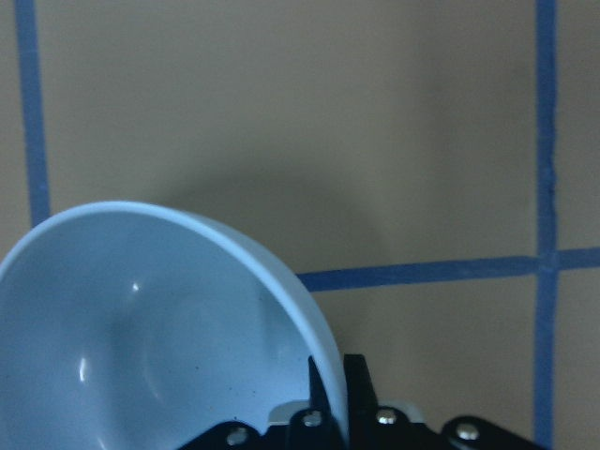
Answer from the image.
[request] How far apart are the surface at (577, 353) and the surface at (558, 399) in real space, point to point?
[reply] around 2.5 centimeters
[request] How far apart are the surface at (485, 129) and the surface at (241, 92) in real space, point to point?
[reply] around 11.6 centimeters
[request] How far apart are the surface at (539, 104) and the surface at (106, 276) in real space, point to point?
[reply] around 20.5 centimeters
